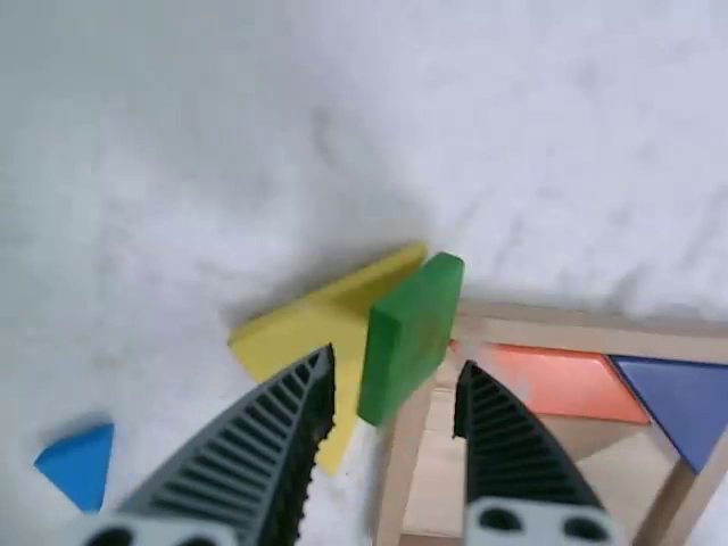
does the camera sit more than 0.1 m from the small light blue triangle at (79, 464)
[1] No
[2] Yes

[2]

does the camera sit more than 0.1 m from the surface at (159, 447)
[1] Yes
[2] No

[1]

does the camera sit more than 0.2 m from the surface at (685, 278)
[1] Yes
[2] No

[2]

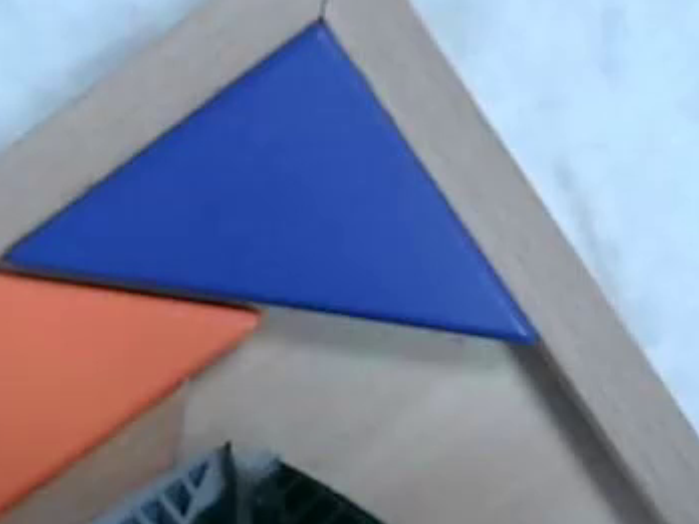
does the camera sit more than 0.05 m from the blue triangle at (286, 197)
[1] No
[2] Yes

[2]

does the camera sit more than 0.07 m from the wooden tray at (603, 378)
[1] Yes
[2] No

[1]

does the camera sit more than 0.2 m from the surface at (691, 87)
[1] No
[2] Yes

[1]

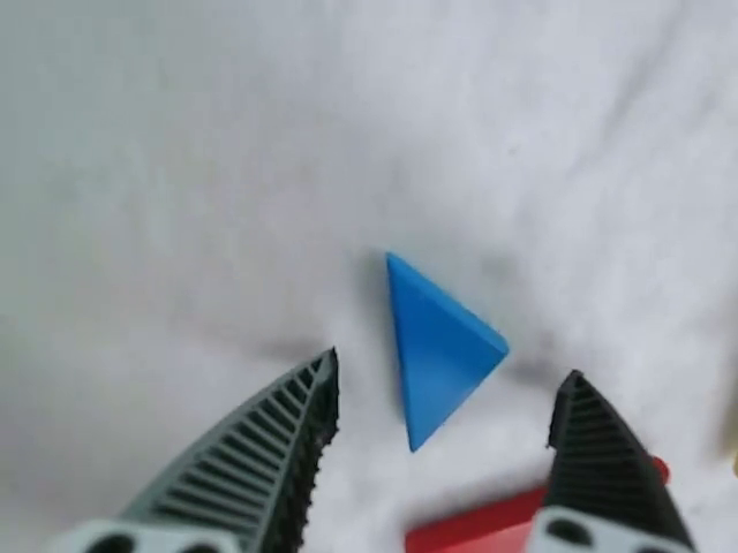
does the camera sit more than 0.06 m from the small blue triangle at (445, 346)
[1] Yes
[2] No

[1]

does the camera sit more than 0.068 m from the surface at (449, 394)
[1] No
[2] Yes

[2]

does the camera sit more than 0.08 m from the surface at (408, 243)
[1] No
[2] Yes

[2]

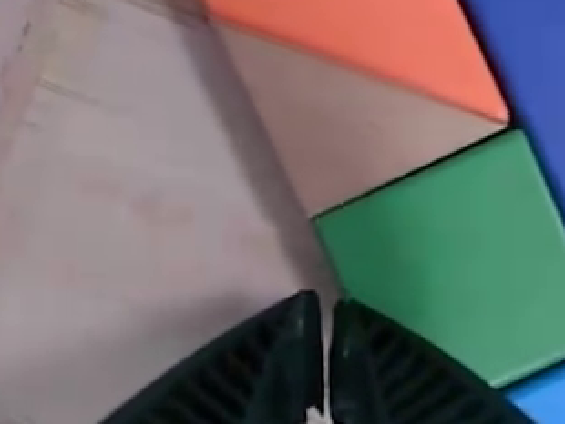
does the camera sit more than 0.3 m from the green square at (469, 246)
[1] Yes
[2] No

[2]

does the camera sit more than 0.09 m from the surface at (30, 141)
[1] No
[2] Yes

[2]

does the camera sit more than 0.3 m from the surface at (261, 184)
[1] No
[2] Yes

[1]

